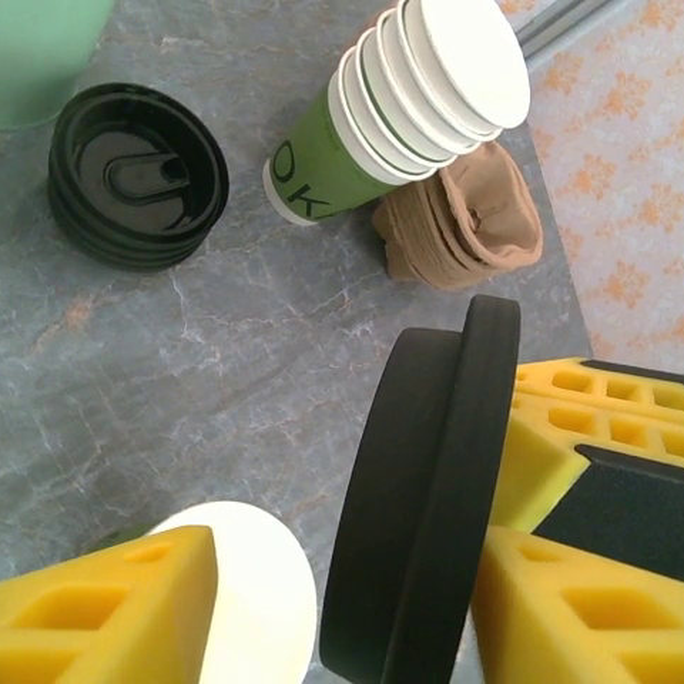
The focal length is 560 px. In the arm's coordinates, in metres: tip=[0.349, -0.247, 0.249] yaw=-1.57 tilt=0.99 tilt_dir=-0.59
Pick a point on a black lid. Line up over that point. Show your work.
Black lid: pixel (415, 519)
Spot straight below the gripper: (340, 550)
Error right in the image ≈ -0.001 m
Error up in the image ≈ 0.005 m
Image right, in the arm's axes = (cos(yaw), sin(yaw)) = (cos(-1.57), sin(-1.57)) = (0.001, -1.000)
Image up, in the arm's axes = (-sin(yaw), cos(yaw)) = (1.000, 0.001)
Move = error right × image right + error up × image up = -0.001 × (0.001, -1.000) + 0.005 × (1.000, 0.001) = (0.005, 0.001) m
Target = tip + move = (0.349, -0.247) + (0.005, 0.001) = (0.354, -0.246) m
Length of the move = √(0.005² + 0.001²) = 0.005 m
Lined up already (within 0.02 m)? 0.005 < 0.02, so yes
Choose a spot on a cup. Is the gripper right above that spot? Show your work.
Cup: pixel (322, 171)
Spot straight below the gripper: (340, 550)
Error right in the image ≈ 0.123 m (as if seen from straight overhead; perspective puts the point's pixel left of the landing spot)
Error up in the image ≈ 0.218 m
Image right, in the arm's axes = (cos(yaw), sin(yaw)) = (cos(-1.57), sin(-1.57)) = (0.001, -1.000)
Image up, in the arm's axes = (-sin(yaw), cos(yaw)) = (1.000, 0.001)
Move = error right × image right + error up × image up = 0.123 × (0.001, -1.000) + 0.218 × (1.000, 0.001) = (0.218, -0.123) m
Target = tip + move = (0.349, -0.247) + (0.218, -0.123) = (0.567, -0.370) m
Length of the move = √(0.218² + (-0.123)²) = 0.250 m
Lined up (within 0.02 m)? 0.250 ≥ 0.02, so no
